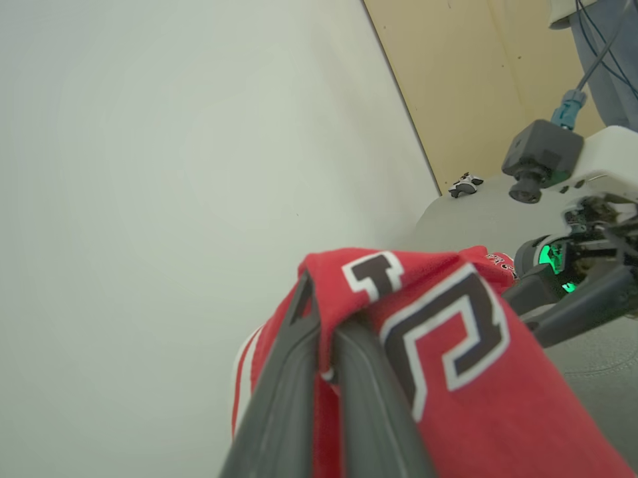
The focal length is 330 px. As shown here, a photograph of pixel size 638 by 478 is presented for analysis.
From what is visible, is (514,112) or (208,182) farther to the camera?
(514,112)

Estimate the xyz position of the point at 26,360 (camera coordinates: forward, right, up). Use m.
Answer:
(0.535, -0.496, -0.206)

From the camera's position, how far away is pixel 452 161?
88.10 inches

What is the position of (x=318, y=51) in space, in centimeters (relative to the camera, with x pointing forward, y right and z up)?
(147.6, 0.0, 84.7)

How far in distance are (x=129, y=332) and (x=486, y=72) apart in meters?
2.293

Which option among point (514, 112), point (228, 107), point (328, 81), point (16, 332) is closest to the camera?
point (16, 332)

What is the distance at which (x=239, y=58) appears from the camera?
3.555 feet

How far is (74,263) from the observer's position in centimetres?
61.9

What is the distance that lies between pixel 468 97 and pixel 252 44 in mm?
1526

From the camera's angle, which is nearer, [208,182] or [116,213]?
[116,213]

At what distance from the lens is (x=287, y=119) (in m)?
1.189

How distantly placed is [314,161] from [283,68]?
37.8 centimetres

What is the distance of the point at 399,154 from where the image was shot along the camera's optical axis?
185.0 centimetres

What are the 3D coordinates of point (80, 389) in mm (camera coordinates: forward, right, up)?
(574, -435, -274)

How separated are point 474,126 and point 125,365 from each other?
7.445 feet

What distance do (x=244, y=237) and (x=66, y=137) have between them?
44.2 cm

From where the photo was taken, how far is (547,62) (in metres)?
1.812

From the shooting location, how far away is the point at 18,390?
0.517 m

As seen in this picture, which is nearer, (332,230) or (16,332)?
(16,332)

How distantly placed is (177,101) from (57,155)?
330 mm

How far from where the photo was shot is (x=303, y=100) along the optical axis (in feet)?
4.223

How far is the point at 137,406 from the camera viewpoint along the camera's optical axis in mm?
627

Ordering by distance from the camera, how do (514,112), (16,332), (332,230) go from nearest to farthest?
1. (16,332)
2. (332,230)
3. (514,112)
